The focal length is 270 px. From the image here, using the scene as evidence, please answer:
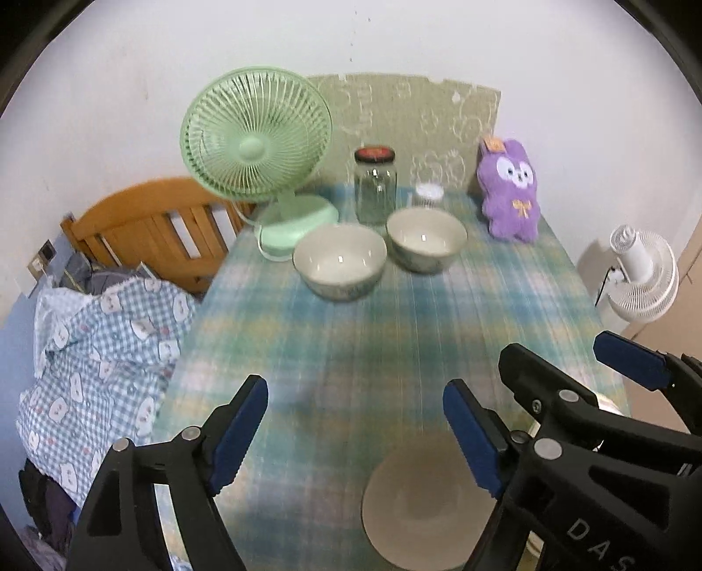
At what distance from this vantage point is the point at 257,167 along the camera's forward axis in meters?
0.31

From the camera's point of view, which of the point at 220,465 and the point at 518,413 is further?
the point at 518,413

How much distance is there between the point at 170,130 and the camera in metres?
0.43

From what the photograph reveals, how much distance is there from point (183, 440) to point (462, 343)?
0.34 metres

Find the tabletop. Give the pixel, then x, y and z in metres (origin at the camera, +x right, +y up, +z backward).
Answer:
[395, 333], at (0.055, -0.036, -0.354)

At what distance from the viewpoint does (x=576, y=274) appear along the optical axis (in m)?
0.41

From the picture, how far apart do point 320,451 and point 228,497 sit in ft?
0.41

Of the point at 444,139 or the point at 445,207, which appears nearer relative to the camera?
the point at 444,139

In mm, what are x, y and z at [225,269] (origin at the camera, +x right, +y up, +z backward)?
(-234, 68, -450)

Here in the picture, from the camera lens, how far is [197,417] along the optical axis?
28.3 centimetres

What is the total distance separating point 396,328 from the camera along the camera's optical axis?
35.8 centimetres

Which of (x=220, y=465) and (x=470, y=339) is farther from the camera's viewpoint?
(x=470, y=339)

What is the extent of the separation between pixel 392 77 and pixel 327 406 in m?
0.57

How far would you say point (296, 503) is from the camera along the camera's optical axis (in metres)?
0.23

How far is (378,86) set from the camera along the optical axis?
1.287 ft

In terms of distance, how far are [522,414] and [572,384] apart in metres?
0.27

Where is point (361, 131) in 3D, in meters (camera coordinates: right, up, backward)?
(0.016, 0.362, -0.476)

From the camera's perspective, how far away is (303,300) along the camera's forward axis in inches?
15.56
